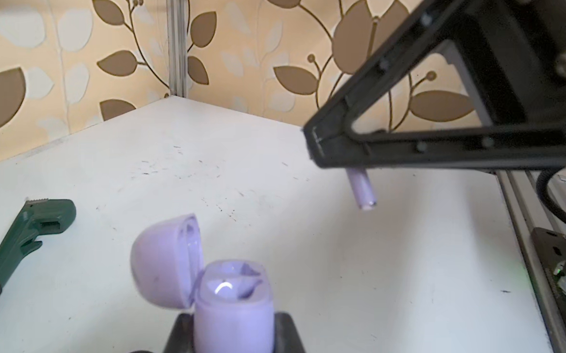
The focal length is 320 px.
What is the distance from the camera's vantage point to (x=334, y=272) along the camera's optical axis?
1.197 feet

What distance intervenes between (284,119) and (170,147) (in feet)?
1.044

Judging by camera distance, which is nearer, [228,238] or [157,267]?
[157,267]

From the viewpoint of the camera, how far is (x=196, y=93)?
0.854 m

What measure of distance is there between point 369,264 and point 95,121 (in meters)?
0.588

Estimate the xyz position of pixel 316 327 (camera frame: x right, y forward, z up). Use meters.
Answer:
(0.026, 0.306, -0.124)

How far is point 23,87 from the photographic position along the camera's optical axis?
1.581 feet

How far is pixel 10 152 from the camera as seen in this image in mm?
489

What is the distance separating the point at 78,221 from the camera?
1.214 ft

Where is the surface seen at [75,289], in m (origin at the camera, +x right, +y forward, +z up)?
(-0.201, 0.294, -0.102)

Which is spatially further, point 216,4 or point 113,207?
point 216,4

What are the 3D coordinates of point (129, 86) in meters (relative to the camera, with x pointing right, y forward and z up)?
(-0.359, 0.696, 0.196)

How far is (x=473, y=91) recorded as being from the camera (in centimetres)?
12.4

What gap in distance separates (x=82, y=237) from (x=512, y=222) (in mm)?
553

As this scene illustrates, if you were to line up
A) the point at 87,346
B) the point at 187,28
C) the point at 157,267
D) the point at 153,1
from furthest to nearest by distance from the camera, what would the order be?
the point at 187,28
the point at 153,1
the point at 87,346
the point at 157,267

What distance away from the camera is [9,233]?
1.022ft

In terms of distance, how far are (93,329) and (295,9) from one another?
2.104 ft

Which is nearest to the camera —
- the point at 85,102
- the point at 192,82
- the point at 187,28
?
the point at 85,102

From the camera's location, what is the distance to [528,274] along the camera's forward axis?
40.7cm

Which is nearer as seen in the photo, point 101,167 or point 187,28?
point 101,167

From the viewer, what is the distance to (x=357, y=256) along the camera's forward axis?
391mm

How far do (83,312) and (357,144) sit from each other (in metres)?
0.292
